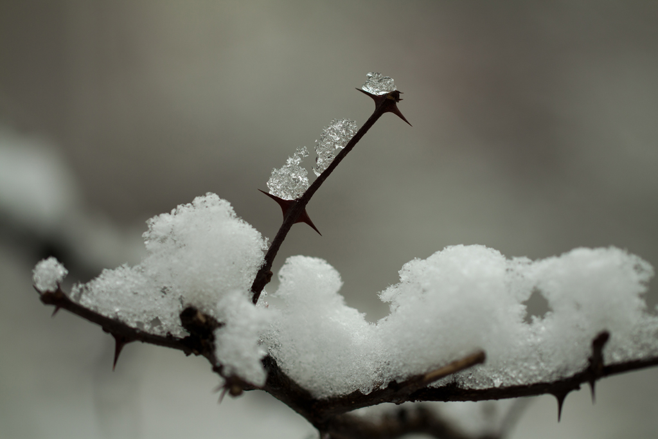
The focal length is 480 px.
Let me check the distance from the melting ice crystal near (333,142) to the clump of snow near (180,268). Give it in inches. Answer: I get 1.6 inches.
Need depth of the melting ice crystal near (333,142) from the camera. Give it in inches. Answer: 4.1 inches, roughly.
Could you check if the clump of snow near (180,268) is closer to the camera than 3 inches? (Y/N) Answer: N
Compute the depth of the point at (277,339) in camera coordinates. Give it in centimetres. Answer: Looks like 10.3 centimetres.
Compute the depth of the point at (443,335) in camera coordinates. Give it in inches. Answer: I'd say 3.4 inches.
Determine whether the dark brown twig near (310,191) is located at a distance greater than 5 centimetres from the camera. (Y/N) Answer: Y
